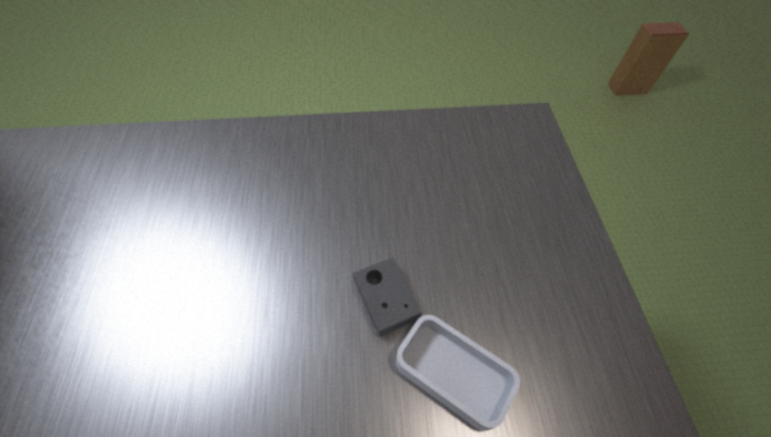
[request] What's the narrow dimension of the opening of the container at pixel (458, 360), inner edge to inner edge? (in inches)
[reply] approximately 2in
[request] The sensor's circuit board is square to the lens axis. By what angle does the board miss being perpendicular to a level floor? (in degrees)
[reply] approximately 57 degrees
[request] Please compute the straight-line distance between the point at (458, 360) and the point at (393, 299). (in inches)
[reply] approximately 3in
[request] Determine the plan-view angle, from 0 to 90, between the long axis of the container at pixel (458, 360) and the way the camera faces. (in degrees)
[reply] approximately 56 degrees
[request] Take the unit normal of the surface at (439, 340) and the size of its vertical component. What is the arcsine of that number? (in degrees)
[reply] approximately 89 degrees
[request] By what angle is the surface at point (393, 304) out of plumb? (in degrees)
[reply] approximately 90 degrees
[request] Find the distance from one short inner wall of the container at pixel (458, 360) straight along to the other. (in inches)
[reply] approximately 4in
